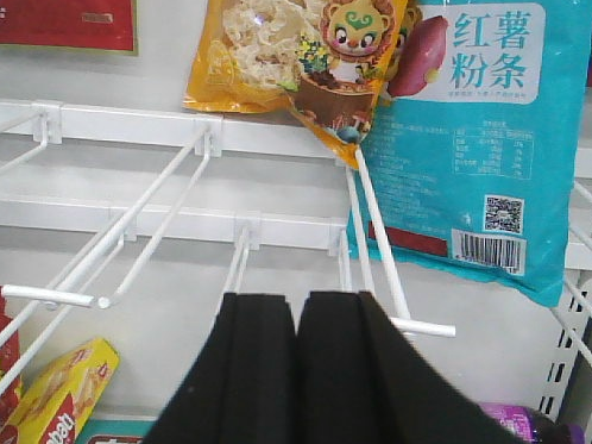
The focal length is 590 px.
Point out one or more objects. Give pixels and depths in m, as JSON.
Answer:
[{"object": "yellow wafer box", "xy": [46, 413], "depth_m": 0.579}, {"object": "blue pouch", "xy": [485, 104], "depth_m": 0.435}]

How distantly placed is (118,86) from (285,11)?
0.19m

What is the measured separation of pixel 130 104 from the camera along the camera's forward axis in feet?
1.80

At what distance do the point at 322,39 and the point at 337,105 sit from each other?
0.05 meters

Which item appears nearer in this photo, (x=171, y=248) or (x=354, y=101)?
(x=354, y=101)

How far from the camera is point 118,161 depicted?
1.882 feet

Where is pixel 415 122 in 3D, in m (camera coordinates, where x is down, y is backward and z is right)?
(-0.080, -0.461, 0.095)

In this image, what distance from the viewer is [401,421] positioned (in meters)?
0.07

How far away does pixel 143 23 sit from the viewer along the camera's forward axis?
1.698 feet

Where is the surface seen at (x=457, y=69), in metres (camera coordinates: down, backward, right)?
(-0.114, -0.431, 0.120)

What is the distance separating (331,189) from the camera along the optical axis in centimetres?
58.6

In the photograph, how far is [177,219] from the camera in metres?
0.58

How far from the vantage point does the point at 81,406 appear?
61.0 cm

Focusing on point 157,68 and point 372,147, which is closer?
point 372,147

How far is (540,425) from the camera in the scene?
2.215 ft

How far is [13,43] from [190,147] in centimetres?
16.9

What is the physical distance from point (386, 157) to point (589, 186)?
243 mm

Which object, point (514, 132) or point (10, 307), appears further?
point (10, 307)
